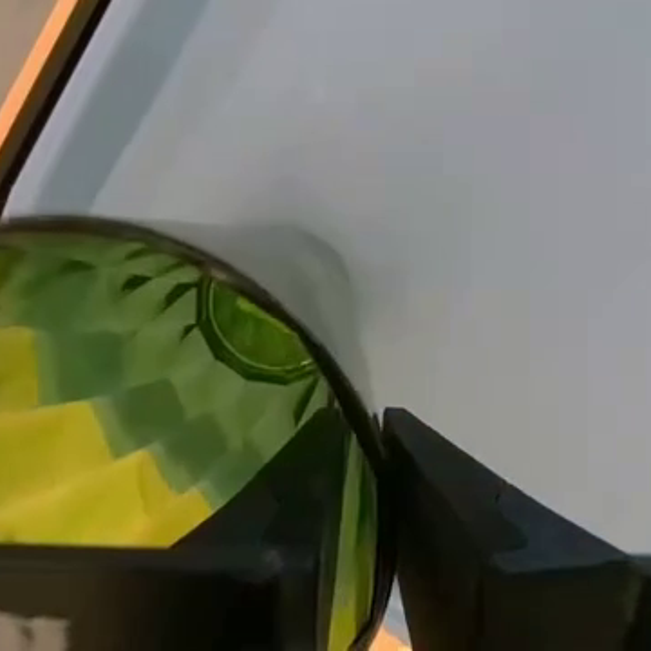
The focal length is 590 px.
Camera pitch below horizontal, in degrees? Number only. 75
